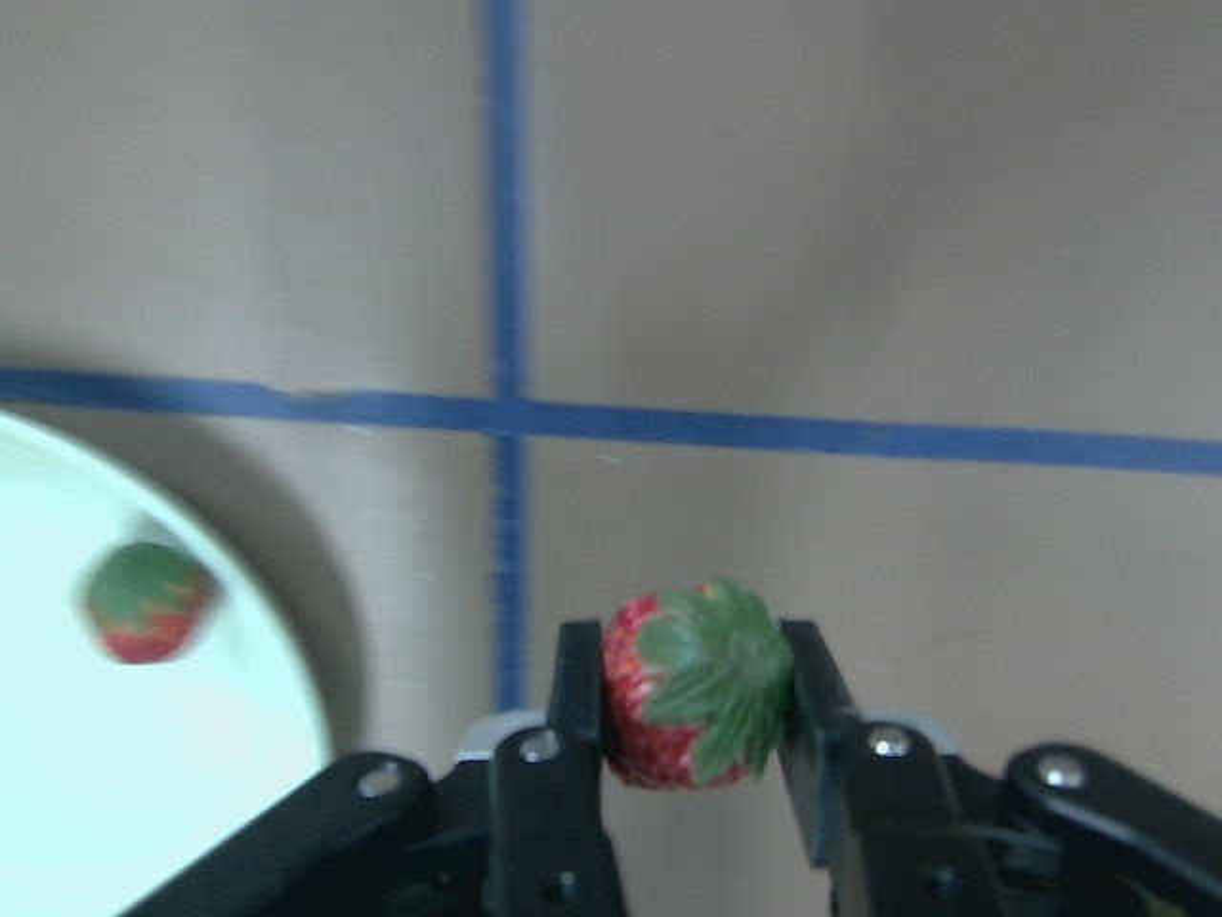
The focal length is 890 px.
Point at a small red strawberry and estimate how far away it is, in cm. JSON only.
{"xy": [697, 663], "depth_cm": 13.3}
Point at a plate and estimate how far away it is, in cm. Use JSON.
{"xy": [134, 765], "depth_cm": 27.0}
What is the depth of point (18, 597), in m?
0.251
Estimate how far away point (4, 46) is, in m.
0.208
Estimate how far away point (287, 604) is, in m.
0.259
